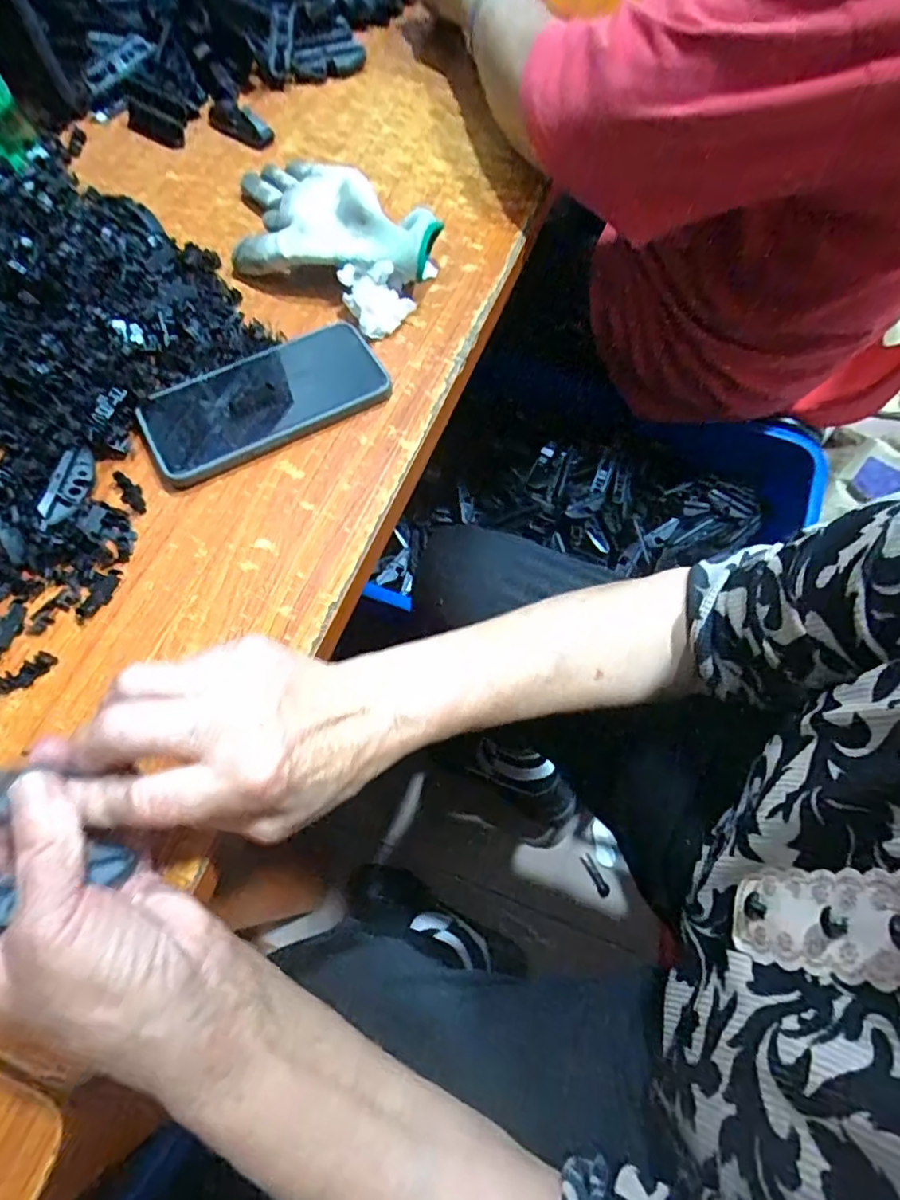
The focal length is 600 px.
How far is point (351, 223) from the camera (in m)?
0.450
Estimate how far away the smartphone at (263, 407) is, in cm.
41.1
